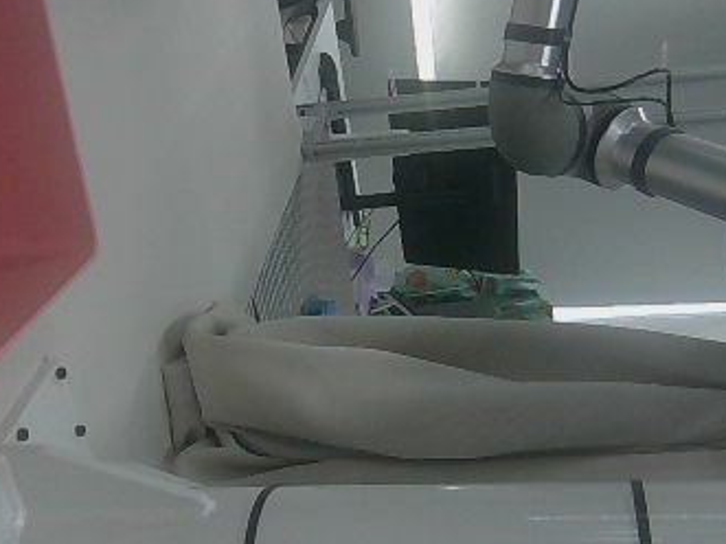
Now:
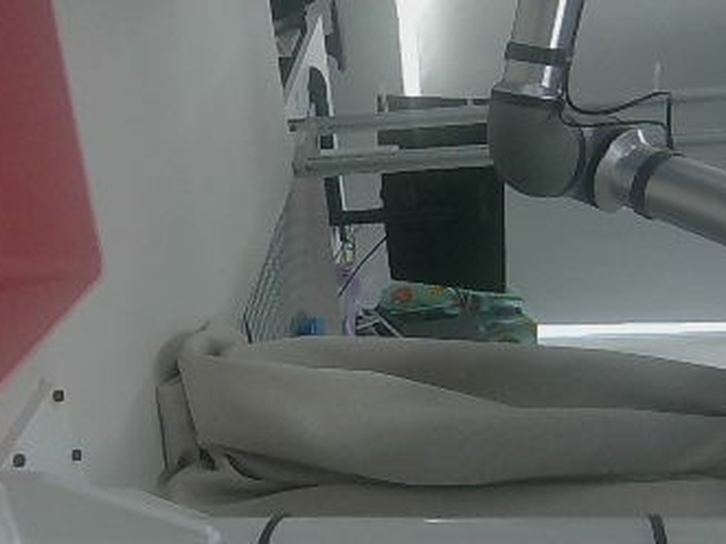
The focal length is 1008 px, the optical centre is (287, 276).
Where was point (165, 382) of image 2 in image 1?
[170, 362]
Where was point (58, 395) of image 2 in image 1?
[60, 373]
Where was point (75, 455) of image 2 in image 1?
[79, 430]
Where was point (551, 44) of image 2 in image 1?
[550, 24]
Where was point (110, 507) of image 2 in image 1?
[109, 478]
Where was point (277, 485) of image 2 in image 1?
[281, 461]
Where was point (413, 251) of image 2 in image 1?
[427, 234]
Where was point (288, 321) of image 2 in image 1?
[299, 304]
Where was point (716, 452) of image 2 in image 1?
[713, 424]
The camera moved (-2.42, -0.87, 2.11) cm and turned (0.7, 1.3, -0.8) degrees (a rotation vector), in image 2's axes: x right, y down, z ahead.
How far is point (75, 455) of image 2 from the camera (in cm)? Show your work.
In image 1: (79, 430)
Lens distortion: small
With the camera's turn undone = (79, 430) rotated by (-0.7, -1.3, 0.8) degrees = (52, 440)
Parallax in x = 52 - 75 = -23 px
Pixels from centre = 52 - 287 = -235 px
Depth = (focal length * move right - pixels from centre * move ahead) / parallax = (1008 * (-2.42) - (-235) * 2.11) / (-23) = (-2439.36 - (-495.85)) / (-23) = -1943.51 / (-23) = 84.5 cm
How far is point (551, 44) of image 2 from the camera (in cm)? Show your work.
In image 1: (550, 24)
Lens distortion: small
With the camera's turn undone = (550, 24) rotated by (-0.7, -1.3, 0.8) degrees = (528, 42)
Parallax in x = 528 - 551 = -23 px
Pixels from centre = 528 - 287 = 241 px
Depth = (focal length * move right - pixels from centre * move ahead) / parallax = (1008 * (-2.42) - 241 * 2.11) / (-23) = (-2439.36 - 508.51) / (-23) = -2947.87 / (-23) = 128.2 cm
